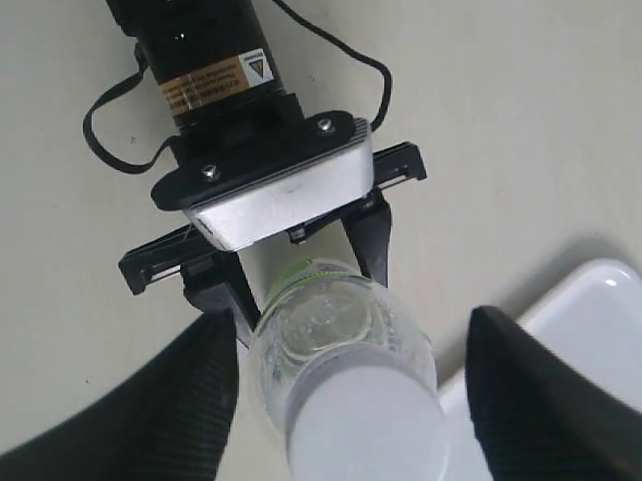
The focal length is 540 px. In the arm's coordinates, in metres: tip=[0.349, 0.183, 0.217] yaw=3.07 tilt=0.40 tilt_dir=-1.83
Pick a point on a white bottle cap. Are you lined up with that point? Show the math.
White bottle cap: at (372, 433)
Going straight down, the gripper lands at: (336, 308)
Error right in the image ≈ 0.006 m
Error up in the image ≈ -0.022 m
Image right, in the arm's axes = (cos(yaw), sin(yaw)) = (cos(3.07), sin(3.07)) = (-0.997, 0.072)
Image up, in the arm's axes = (-sin(yaw), cos(yaw)) = (-0.072, -0.997)
Move = error right · image right + error up · image up = 0.006 · (-0.997, 0.072) + (-0.022) · (-0.072, -0.997) = (-0.004, 0.022) m
Target = tip + move = (0.349, 0.183) + (-0.004, 0.022) = (0.345, 0.205) m
Length of the move = √((-0.004)² + 0.022²) = 0.022 m
Lined up (within 0.02 m)? 0.022 ≥ 0.02, so no
